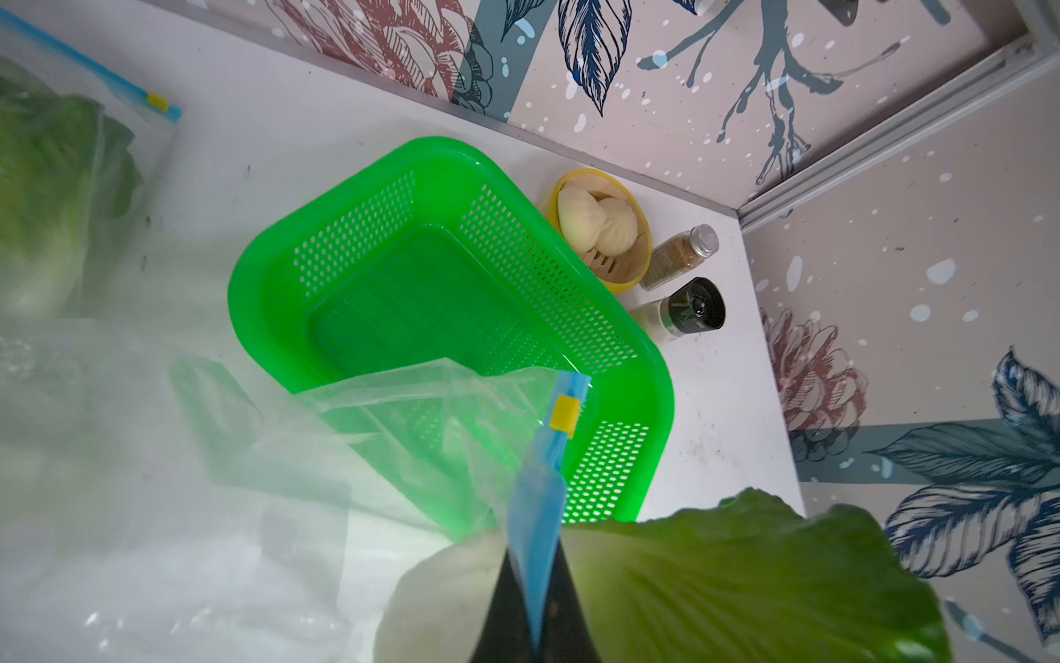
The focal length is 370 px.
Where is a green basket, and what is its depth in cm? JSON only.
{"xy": [258, 310], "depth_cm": 25.4}
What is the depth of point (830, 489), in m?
0.659
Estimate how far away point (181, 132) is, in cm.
34.7
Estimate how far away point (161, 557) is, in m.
0.266
